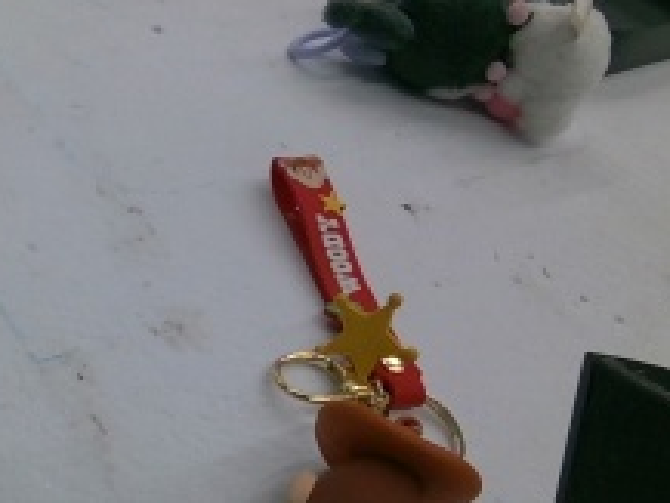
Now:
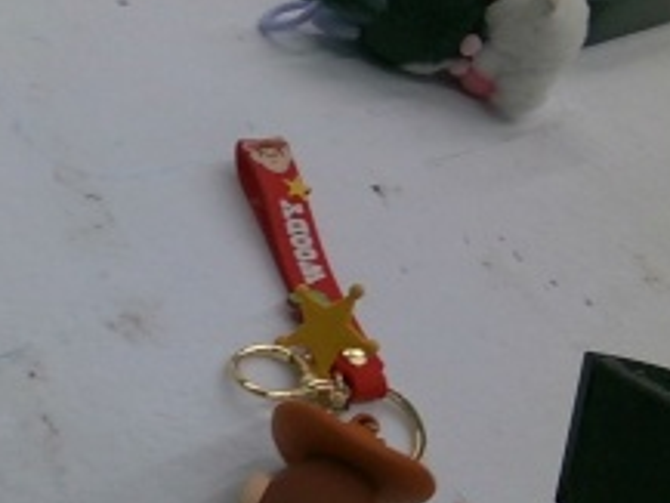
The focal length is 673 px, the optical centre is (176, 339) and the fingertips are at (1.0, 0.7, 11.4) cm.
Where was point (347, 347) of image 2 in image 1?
[385, 355]
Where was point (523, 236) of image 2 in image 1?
[552, 254]
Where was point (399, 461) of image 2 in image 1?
[448, 457]
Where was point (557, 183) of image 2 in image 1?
[583, 204]
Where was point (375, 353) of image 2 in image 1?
[412, 362]
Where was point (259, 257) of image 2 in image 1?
[295, 270]
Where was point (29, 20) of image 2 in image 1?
[69, 44]
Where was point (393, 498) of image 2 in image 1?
[440, 497]
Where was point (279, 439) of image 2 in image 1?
[323, 441]
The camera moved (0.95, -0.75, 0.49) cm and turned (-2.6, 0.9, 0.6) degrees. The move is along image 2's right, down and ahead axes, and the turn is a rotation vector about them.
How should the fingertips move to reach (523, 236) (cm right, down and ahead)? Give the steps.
Same point in image 1: (552, 254)
Lens distortion: small
Without the rotation = (552, 254) rotated by (2.6, -0.9, -0.6) degrees = (540, 220)
Parallax in x = 540 - 523 = 17 px
Pixels from centre = 540 - 176 = 364 px
Depth = (focal length * move right - pixels from centre * move ahead) / parallax = (673 * 0.95 - 364 * 0.49) / 17 = (639.35 - 178.36) / 17 = 460.99 / 17 = 27.1 cm
Right of the camera = (x - centre x) * depth / focal length = (523 - 176) * 27.1 / 673 = 14.0 cm
Down from the camera = (y - centre y) * depth / focal length = (236 - 339) * 27.1 / 673 = -4.1 cm
Offset = (right, down, depth) - fingertips = (14.0, -4.1, 27.1) - (1.0, 0.7, 11.4) = (13.0, -4.8, 15.7) cm
Between the fingers? no
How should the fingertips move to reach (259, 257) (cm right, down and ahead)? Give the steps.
Same point in image 1: (295, 270)
Lens distortion: small
Without the rotation = (295, 270) rotated by (2.6, -0.9, -0.6) degrees = (284, 238)
Parallax in x = 284 - 259 = 25 px
Pixels from centre = 284 - 176 = 108 px
Depth = (focal length * move right - pixels from centre * move ahead) / parallax = (673 * 0.95 - 108 * 0.49) / 25 = (639.35 - 52.92) / 25 = 586.43 / 25 = 23.5 cm
Right of the camera = (x - centre x) * depth / focal length = (259 - 176) * 23.5 / 673 = 2.9 cm
Down from the camera = (y - centre y) * depth / focal length = (257 - 339) * 23.5 / 673 = -2.9 cm
Offset = (right, down, depth) - fingertips = (2.9, -2.9, 23.5) - (1.0, 0.7, 11.4) = (1.9, -3.6, 12.1) cm
Between the fingers? no
